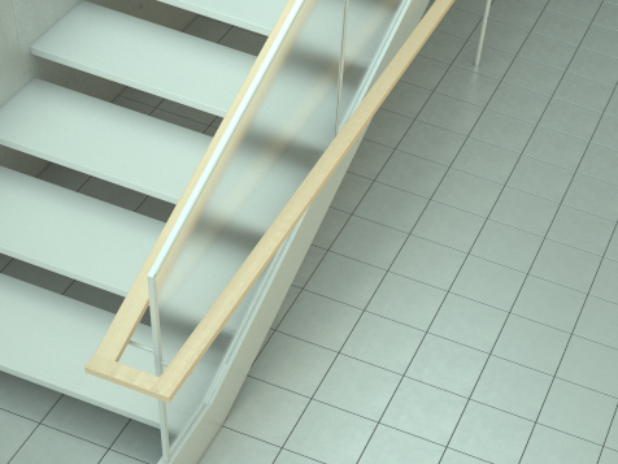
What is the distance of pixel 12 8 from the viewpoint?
553 cm

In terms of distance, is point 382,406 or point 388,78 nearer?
point 382,406

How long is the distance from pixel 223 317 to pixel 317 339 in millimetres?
1238

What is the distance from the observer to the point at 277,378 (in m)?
5.03

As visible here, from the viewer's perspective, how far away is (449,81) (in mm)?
7022

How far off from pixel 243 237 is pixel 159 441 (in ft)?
3.13

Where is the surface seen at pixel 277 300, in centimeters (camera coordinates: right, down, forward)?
(-14, 31, 504)

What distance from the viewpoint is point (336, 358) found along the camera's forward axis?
16.9ft

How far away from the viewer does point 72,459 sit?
4.59 m

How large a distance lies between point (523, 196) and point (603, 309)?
919 millimetres

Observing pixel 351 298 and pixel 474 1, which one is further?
pixel 474 1

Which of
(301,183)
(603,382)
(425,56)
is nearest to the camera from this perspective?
(301,183)

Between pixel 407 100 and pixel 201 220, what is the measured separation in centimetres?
304

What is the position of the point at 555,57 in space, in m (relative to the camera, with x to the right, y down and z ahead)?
(1.54, -1.05, 7.33)

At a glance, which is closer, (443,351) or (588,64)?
(443,351)

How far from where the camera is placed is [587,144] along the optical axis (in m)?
6.63

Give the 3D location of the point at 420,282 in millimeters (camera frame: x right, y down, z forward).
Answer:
(548, 247, 5597)

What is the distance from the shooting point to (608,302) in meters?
5.58

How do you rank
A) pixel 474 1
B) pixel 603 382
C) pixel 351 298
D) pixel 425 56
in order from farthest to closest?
1. pixel 474 1
2. pixel 425 56
3. pixel 351 298
4. pixel 603 382

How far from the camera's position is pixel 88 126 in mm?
5540

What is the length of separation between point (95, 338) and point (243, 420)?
2.36 ft

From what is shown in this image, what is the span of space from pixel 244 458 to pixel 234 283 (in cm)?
86

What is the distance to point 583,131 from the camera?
22.1ft
